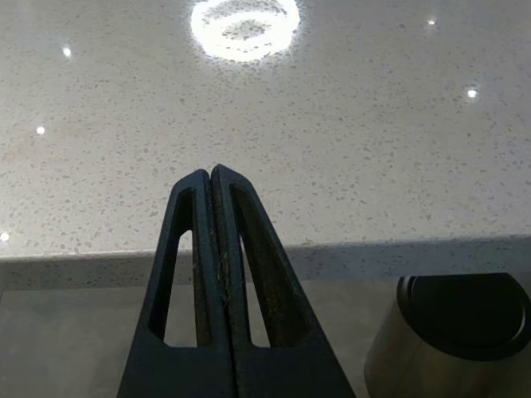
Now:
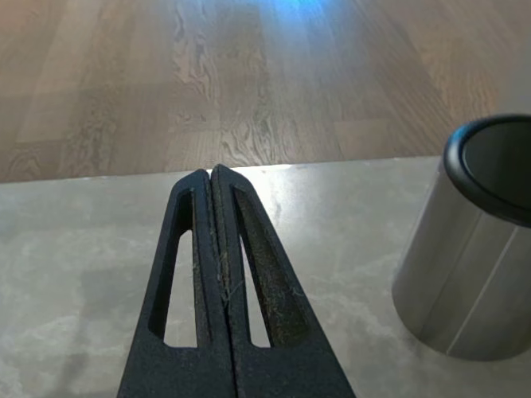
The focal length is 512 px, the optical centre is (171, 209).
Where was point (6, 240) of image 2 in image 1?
[48, 317]
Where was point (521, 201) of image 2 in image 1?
[451, 333]
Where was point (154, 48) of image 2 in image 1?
hidden
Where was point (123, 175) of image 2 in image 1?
hidden
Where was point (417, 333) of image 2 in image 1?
out of view
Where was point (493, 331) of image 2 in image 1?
out of view
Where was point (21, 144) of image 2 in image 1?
hidden
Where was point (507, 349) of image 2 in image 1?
out of view
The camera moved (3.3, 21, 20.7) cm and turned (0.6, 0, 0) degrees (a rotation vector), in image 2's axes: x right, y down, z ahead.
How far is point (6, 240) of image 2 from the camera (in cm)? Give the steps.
In image 1: (48, 317)
Lens distortion: small
Corrected for the turn = (48, 317) rotated by (-0.6, 0, 0) degrees = (48, 323)
Disparity in y = 323 − 240 = 83 px
Pixels from centre = 323 − 209 = 114 px
Depth = (focal length × move down − pixels from centre × move ahead) / disparity = (512 × 21 − 114 × 20.7) / 83 = (10752 − 2359.8) / 83 = 8392.2 / 83 = 101.1 cm
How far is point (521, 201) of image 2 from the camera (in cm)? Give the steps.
In image 1: (451, 333)
Lens distortion: small
Corrected for the turn = (451, 333) rotated by (-0.6, 0, 0) degrees = (452, 339)
Disparity in y = 339 − 201 = 138 px
Pixels from centre = 339 − 209 = 130 px
Depth = (focal length × move down − pixels from centre × move ahead) / disparity = (512 × 21 − 130 × 20.7) / 138 = (10752 − 2691) / 138 = 8061 / 138 = 58.4 cm
